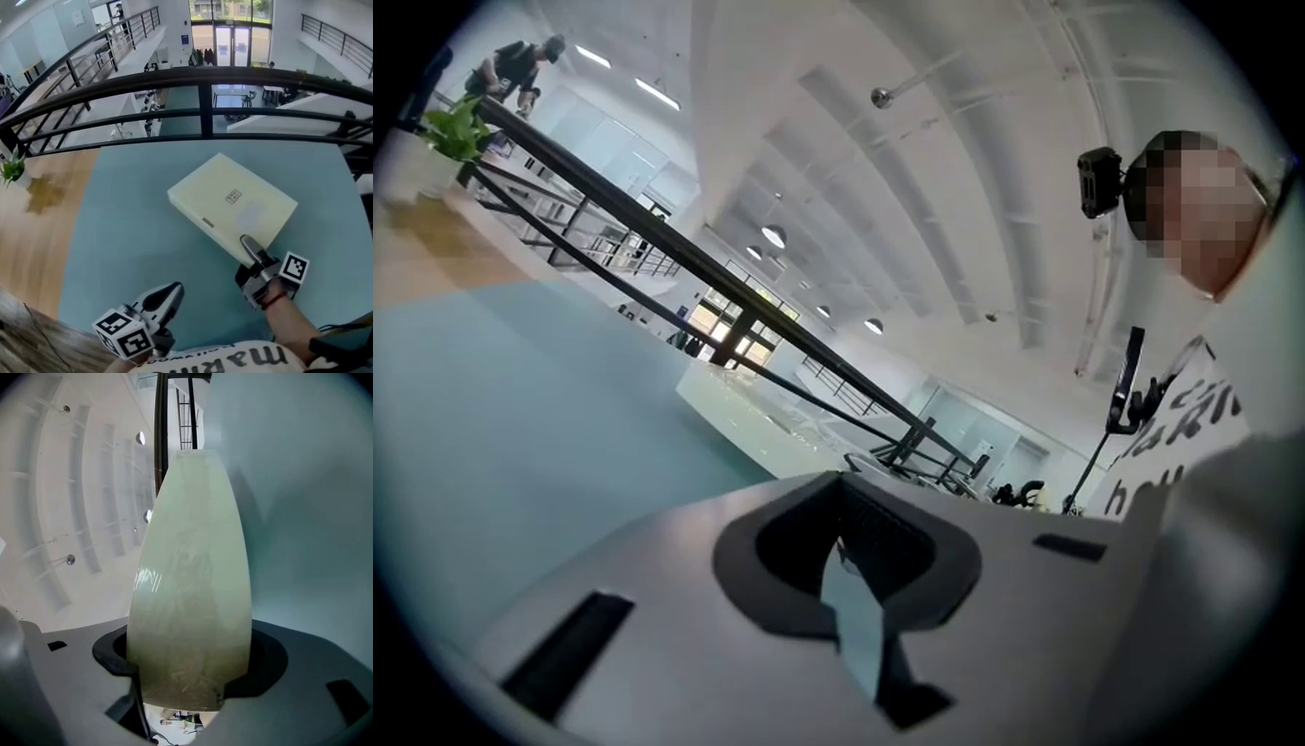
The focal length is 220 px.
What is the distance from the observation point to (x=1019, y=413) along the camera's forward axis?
3.37 m

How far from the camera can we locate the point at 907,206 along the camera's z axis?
9.142 ft

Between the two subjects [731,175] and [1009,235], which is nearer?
[1009,235]

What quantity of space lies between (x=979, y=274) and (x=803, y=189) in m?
3.52

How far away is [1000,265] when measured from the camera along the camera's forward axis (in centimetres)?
262.2

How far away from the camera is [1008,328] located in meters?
3.66

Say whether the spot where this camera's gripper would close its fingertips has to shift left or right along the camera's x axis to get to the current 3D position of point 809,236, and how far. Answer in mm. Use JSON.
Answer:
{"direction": "left", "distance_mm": 749}

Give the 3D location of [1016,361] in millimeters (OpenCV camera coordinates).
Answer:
(3475, -166, 3668)

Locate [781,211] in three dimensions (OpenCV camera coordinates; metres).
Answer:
(-1.333, -3.556, 4.251)

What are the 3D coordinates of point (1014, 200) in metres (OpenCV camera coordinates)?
(1.897, -1.844, 1.650)

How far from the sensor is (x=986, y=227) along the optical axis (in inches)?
88.93

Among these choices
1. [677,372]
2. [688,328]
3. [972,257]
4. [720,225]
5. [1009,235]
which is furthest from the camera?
[720,225]

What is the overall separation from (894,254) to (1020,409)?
155.72 inches

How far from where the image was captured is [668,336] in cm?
514.9

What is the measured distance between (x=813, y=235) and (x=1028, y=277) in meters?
4.21

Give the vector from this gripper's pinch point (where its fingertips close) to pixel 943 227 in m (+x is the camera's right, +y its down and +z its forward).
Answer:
(1.553, -2.203, 2.713)

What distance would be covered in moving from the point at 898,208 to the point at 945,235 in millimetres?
870

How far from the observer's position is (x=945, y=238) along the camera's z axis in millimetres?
3069

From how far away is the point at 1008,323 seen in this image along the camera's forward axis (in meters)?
3.56

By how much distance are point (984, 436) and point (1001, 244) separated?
14.187ft

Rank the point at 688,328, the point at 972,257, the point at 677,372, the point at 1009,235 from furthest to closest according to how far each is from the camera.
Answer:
the point at 972,257, the point at 1009,235, the point at 688,328, the point at 677,372

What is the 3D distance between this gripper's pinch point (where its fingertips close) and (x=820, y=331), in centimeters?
712.0

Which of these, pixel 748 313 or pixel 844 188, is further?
pixel 844 188

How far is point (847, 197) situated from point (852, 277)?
2.12m

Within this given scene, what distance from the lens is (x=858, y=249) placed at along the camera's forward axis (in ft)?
14.98
